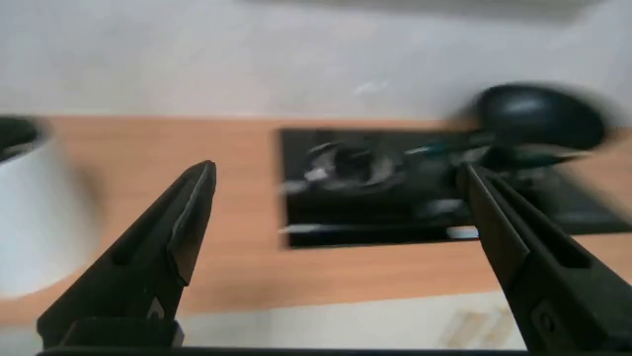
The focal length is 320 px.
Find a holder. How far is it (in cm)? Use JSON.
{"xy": [24, 218], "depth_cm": 39.6}
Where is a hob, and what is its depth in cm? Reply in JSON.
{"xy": [425, 193], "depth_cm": 63.9}
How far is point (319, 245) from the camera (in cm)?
51.9
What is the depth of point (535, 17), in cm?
79.2
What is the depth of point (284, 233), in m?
0.529
